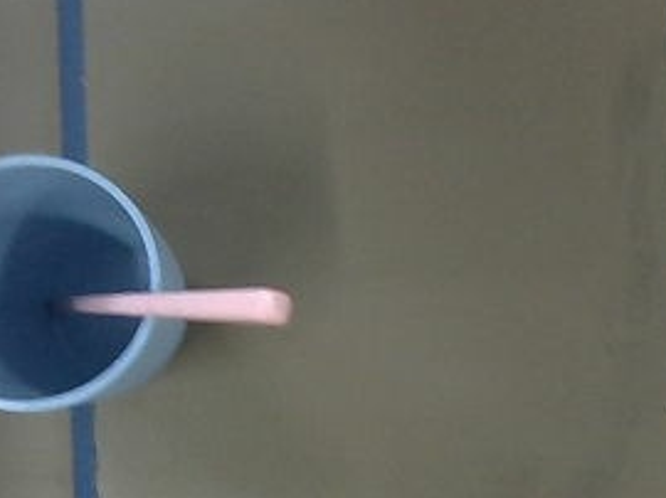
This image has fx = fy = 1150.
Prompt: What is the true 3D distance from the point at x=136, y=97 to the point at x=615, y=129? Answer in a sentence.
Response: In the real scene, the point at x=136, y=97 and the point at x=615, y=129 are separated by 18.9 cm, point to point.

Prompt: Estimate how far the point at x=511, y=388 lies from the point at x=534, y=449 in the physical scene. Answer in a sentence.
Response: A straight line from the point at x=534, y=449 to the point at x=511, y=388 would be 2.6 cm long.

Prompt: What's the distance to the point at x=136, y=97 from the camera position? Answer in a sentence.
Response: The distance between the lens and the point at x=136, y=97 is 47.0 cm.

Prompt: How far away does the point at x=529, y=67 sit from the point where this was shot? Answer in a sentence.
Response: Looking through the camera, the point at x=529, y=67 is about 45.9 cm away.

